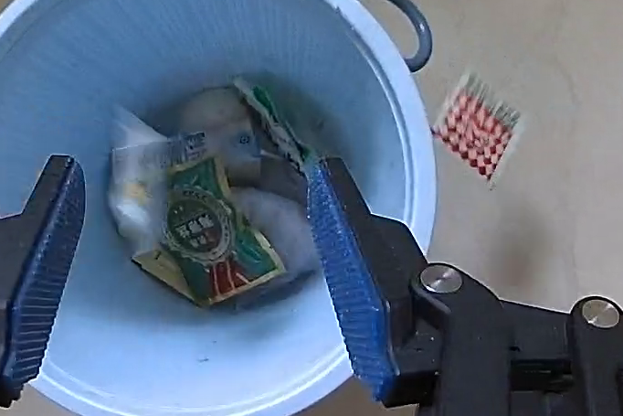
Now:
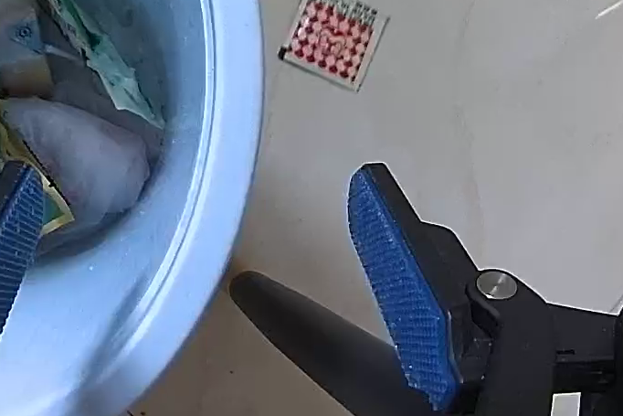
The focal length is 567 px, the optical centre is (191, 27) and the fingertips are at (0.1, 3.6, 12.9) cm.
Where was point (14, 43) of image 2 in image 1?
[236, 147]
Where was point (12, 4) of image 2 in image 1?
[231, 116]
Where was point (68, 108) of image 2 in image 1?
[275, 195]
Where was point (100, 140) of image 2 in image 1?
[300, 219]
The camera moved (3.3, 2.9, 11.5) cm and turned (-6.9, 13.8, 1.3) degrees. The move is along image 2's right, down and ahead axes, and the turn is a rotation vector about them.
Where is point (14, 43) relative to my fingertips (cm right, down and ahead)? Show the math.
In image 1: (236, 147)
Lens distortion: too large to triangulate
Depth ≈ 29.4 cm
Right of the camera ≈ -9.5 cm
Down from the camera ≈ 0.9 cm
Offset = (right, down, depth) − fingertips = (-9.5, 0.9, 29.4) − (0.1, 3.6, 12.9) = (-9.6, -2.7, 16.5) cm
Would closing now pinch that exact spot? no
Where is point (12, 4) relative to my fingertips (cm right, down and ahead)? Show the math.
In image 1: (231, 116)
Lens distortion: too large to triangulate
Depth ≈ 30.1 cm
Right of the camera ≈ -9.9 cm
Down from the camera ≈ -1.3 cm
Offset = (right, down, depth) − fingertips = (-9.9, -1.3, 30.1) − (0.1, 3.6, 12.9) = (-10.0, -4.9, 17.2) cm
Would closing now pinch that exact spot? no
